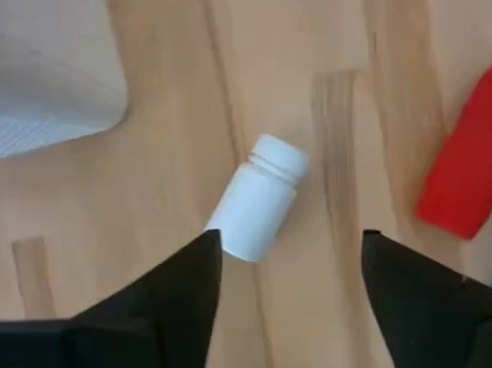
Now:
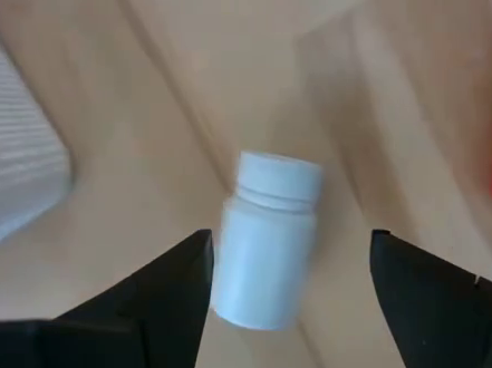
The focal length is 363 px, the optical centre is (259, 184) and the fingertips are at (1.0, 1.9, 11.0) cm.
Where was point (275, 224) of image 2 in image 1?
[272, 186]
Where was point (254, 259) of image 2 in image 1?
[252, 205]
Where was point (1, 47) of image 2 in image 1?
[108, 6]
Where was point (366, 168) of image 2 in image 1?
[337, 177]
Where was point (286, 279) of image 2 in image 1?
[268, 227]
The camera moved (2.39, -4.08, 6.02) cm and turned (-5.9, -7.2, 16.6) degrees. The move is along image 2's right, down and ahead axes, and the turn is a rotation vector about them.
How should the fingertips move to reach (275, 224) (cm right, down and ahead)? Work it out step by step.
In image 1: (272, 186)
Lens distortion: small
With the camera's turn undone = (272, 186) rotated by (5.9, 7.2, -16.6) degrees = (312, 138)
Disparity in y = 138 - 224 = -86 px
Pixels from centre = 138 - 184 = -46 px
Depth = (focal length · move down - pixels from centre · move ahead) / disparity = (363 · (-4.08) - (-46) · 6.02) / (-86) = (-1481.04 - (-276.92)) / (-86) = -1204.12 / (-86) = 14.0 cm
Right of the camera = (x - centre x) · depth / focal length = (275 - 259) · 14.0 / 363 = 0.6 cm
Down from the camera = (y - centre y) · depth / focal length = (224 - 184) · 14.0 / 363 = 1.5 cm
Offset = (right, down, depth) - fingertips = (0.6, 1.5, 14.0) - (1.0, 1.9, 11.0) = (-0.4, -0.4, 3.0) cm
Is that point where the fingertips would close? no
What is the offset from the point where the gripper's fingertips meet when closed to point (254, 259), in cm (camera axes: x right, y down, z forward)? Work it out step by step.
In image 1: (252, 205)
Lens distortion: small
With the camera's turn undone = (252, 205) rotated by (5.9, 7.2, -16.6) degrees = (298, 163)
Disparity in y = 163 - 259 = -96 px
Pixels from centre = 163 - 184 = -21 px
Depth = (focal length · move down - pixels from centre · move ahead) / disparity = (363 · (-4.08) - (-21) · 6.02) / (-96) = (-1481.04 - (-126.42)) / (-96) = -1354.62 / (-96) = 14.1 cm
Right of the camera = (x - centre x) · depth / focal length = (254 - 259) · 14.1 / 363 = -0.2 cm
Down from the camera = (y - centre y) · depth / focal length = (259 - 184) · 14.1 / 363 = 2.9 cm
Offset = (right, down, depth) - fingertips = (-0.2, 2.9, 14.1) - (1.0, 1.9, 11.0) = (-1.2, 1.0, 3.1) cm
Is that point where the fingertips would close? no
